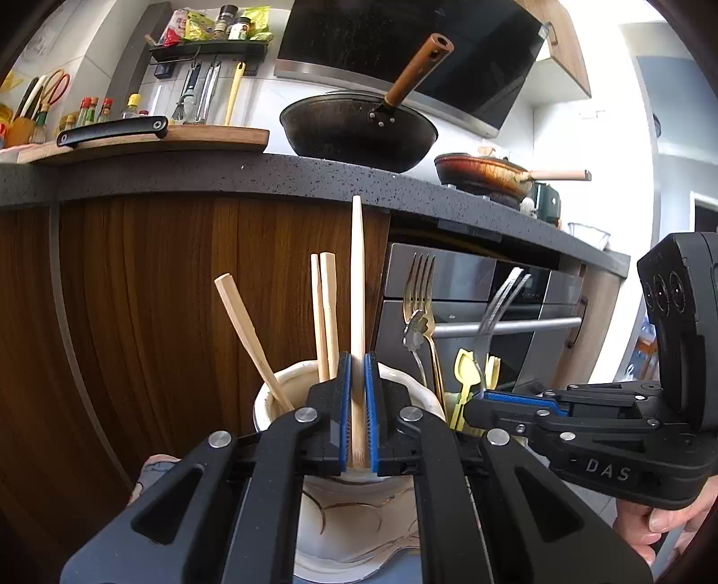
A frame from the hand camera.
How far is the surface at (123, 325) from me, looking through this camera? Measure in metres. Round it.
Around 0.26 m
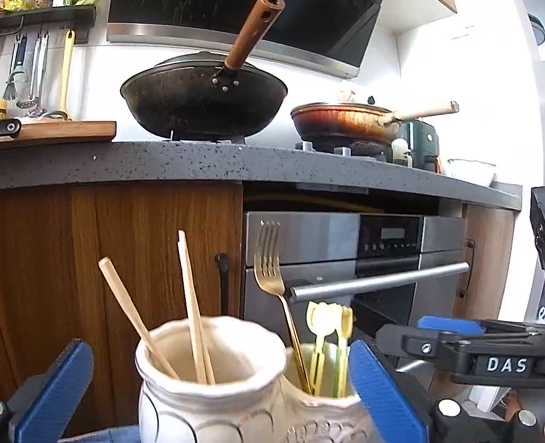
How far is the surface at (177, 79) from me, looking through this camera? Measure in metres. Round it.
Around 0.51 m
